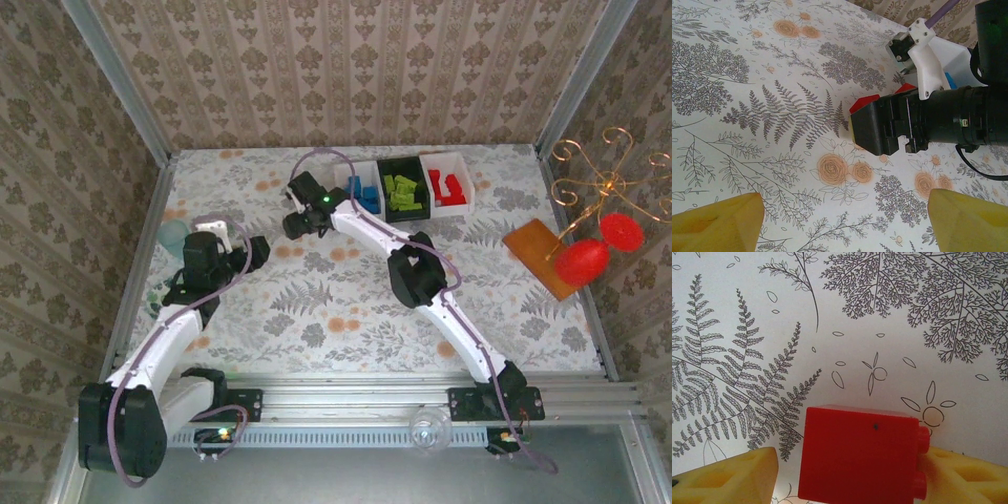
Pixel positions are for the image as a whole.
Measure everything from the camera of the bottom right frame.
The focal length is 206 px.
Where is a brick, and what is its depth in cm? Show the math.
Pixel: (856, 456)
Edge pixels: (802, 452), (916, 464)
Span in pixels = √((916 − 802)² + (464 − 452)²) = 115 px
True span ≈ 4.0 cm
Distance = focal length × true span ÷ span in pixels = 206 × 4.0 ÷ 115 = 7.2 cm
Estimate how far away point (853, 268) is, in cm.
10.8
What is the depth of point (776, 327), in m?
0.11
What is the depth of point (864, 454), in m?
0.07
